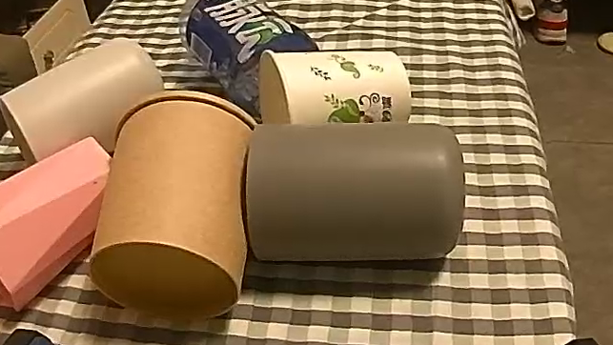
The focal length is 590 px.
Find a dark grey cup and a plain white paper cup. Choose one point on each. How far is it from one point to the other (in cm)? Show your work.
Dark grey cup: pixel (325, 192), depth ≈ 26.7 cm
Plain white paper cup: pixel (81, 97), depth ≈ 35.2 cm
Gap in the image plane ≈ 16.1 cm
Depth gap = 35.2 - 26.7 = 8.5 cm
Distance = √(gap in the image plane² + depth gap²) = √(16.1² + 8.5²) = 18.2 cm
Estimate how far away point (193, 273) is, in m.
0.256
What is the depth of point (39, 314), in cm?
29.6
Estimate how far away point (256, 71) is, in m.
0.361
